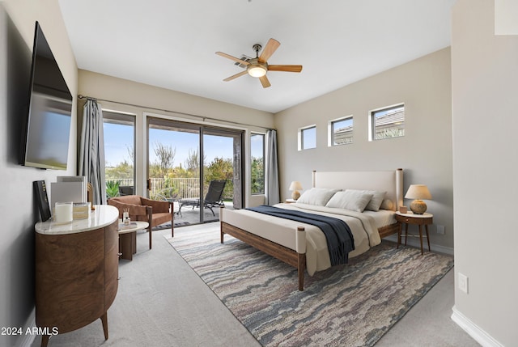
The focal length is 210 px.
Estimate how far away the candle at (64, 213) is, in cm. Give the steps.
Edge pixels: (63, 202), (63, 224)
Physical size ≈ 14.7 cm
Size in pixels = 224 − 202 = 22 px
Depth = focal length × physical size / size in pixels = 210 × 14.7 / 22 = 140.3 cm
